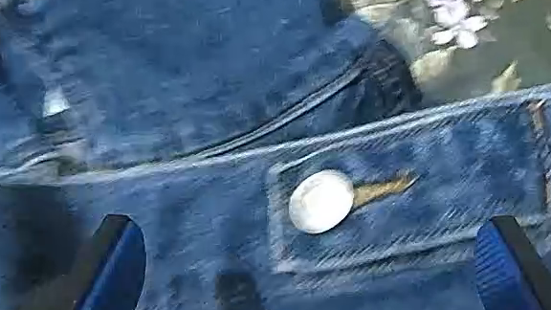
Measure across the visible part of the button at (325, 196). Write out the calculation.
Physical size ~ 1.9 cm
Edges: (296, 226), (346, 176)
Size in pixels = sqrt((346 - 296)**2 + (226 - 176)**2) = 71 px
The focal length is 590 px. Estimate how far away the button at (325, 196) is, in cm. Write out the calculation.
Depth = focal length * physical size / size in pixels = 590 * 1.9 / 71 = 15.8 cm
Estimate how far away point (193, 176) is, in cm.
16.0
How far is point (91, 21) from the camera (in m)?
0.191
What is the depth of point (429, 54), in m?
0.217
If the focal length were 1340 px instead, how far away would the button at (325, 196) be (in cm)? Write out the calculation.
Depth = focal length * physical size / size in pixels = 1340 * 1.9 / 71 = 35.9 cm
